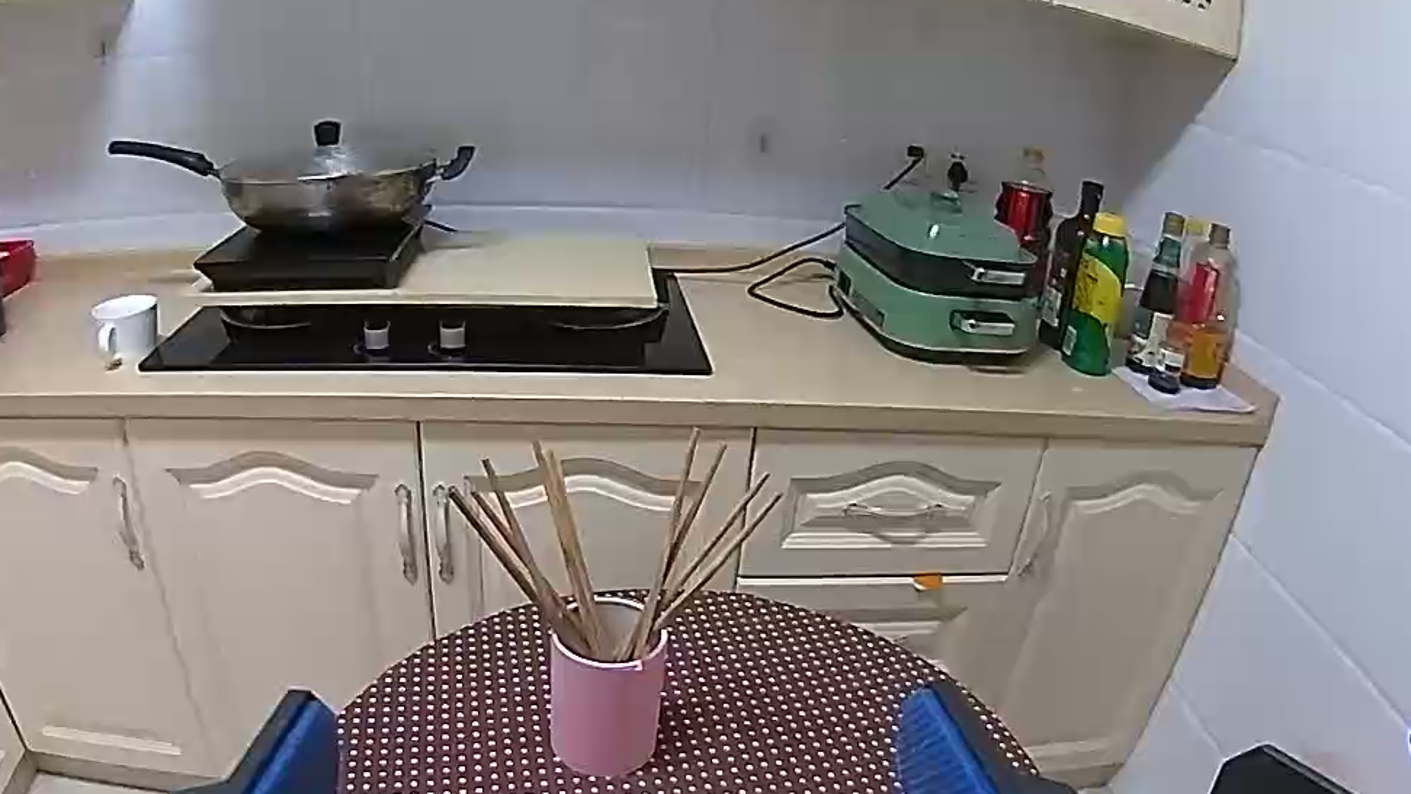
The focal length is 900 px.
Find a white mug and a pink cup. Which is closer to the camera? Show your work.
White mug: pixel (127, 326), depth ≈ 104.0 cm
Pink cup: pixel (605, 704), depth ≈ 59.0 cm
Compare the depths: 59.0 < 104.0
Answer: pink cup
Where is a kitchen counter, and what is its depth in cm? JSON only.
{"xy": [904, 386], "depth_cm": 110.1}
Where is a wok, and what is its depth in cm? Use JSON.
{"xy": [324, 183], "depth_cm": 107.2}
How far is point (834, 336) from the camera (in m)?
1.25
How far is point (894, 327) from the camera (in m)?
1.18
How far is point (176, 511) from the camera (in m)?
1.07
